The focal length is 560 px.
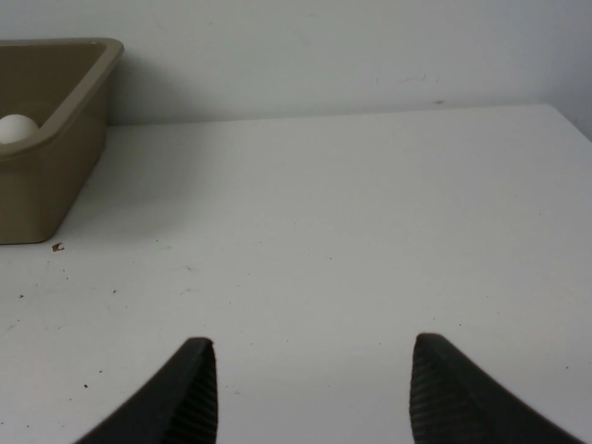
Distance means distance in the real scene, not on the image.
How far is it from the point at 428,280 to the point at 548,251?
9.3 centimetres

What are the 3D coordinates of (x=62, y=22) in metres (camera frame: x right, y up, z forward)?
(-0.217, 0.186, 0.527)

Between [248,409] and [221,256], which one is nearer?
[248,409]

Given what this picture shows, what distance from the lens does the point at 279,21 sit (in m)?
0.540

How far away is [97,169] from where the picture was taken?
0.506 metres

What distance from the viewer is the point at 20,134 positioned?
49.8cm

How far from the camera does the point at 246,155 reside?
0.521m

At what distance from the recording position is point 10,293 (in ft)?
1.213

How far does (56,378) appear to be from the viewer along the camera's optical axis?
309 mm

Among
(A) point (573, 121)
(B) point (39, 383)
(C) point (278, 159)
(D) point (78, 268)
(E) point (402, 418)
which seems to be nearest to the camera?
(E) point (402, 418)

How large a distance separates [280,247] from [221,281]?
53 millimetres

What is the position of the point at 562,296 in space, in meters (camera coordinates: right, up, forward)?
(0.168, -0.047, 0.354)

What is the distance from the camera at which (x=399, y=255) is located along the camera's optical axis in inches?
15.43

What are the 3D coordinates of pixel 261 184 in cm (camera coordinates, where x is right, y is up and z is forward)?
(-3.0, 3.2, 47.8)

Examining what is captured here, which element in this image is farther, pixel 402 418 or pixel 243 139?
pixel 243 139

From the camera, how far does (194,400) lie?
99 mm

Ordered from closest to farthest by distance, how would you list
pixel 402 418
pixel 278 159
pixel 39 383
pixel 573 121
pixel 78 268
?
pixel 402 418, pixel 39 383, pixel 78 268, pixel 278 159, pixel 573 121

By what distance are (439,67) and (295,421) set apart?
1.373 ft

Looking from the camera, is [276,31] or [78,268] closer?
[78,268]

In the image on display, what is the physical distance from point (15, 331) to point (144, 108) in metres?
0.303

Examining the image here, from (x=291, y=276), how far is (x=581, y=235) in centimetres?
21.4

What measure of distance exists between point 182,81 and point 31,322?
0.997 ft

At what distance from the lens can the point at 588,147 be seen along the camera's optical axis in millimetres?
519
